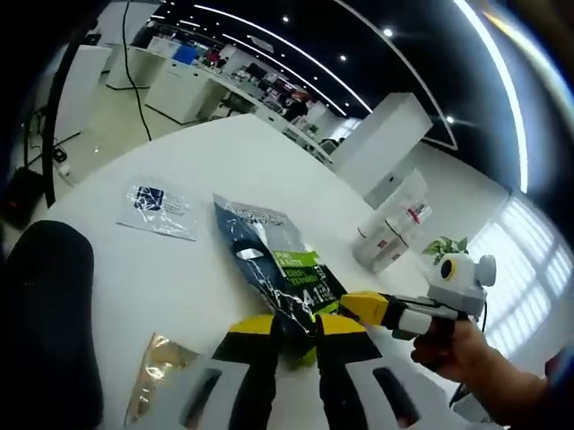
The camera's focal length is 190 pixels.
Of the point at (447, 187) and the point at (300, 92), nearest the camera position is the point at (447, 187).
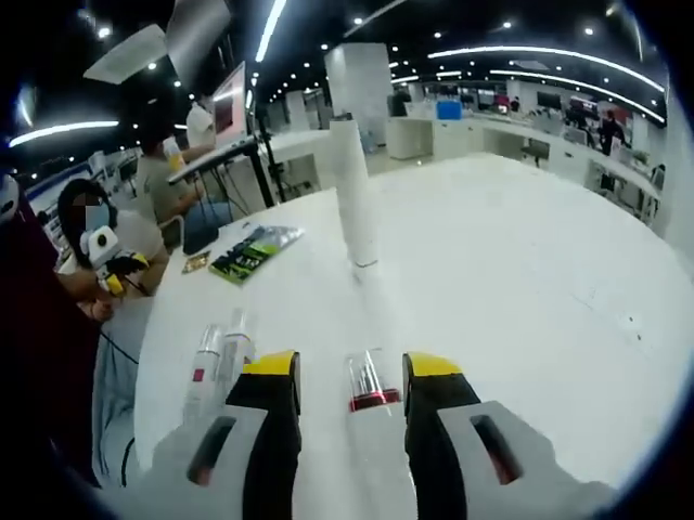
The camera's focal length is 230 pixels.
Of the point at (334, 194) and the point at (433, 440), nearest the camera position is the point at (433, 440).
